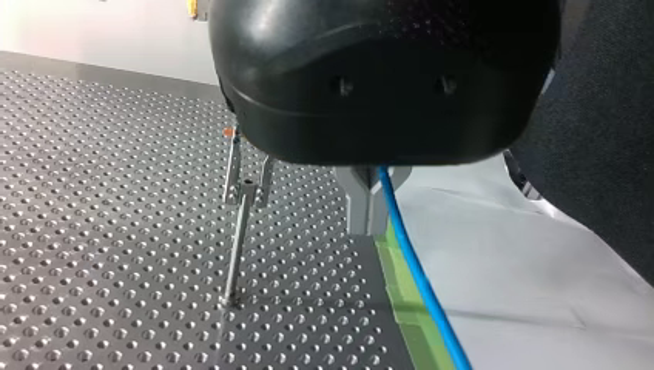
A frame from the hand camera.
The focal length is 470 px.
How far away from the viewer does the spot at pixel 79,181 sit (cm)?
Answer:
48.7 centimetres or so.
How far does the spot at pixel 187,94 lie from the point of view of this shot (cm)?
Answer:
It's roughly 71.1 centimetres from the lens.
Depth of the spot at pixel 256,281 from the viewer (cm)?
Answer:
Its depth is about 43.1 centimetres.
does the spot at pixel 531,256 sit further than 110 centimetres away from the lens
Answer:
no
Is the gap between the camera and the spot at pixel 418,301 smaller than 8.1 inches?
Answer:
no
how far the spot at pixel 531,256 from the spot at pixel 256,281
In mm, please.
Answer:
They're about 363 millimetres apart.
